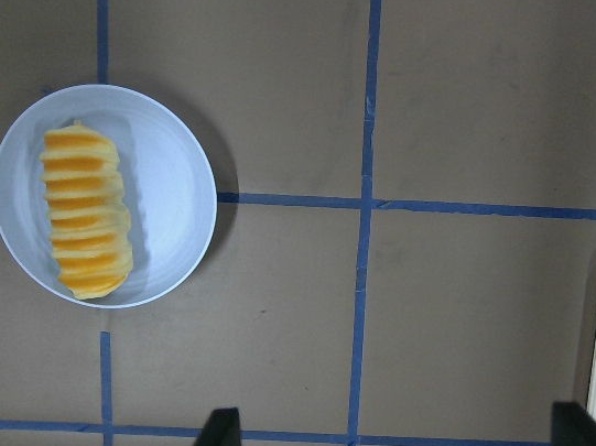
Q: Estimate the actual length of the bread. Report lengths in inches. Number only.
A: 6.1
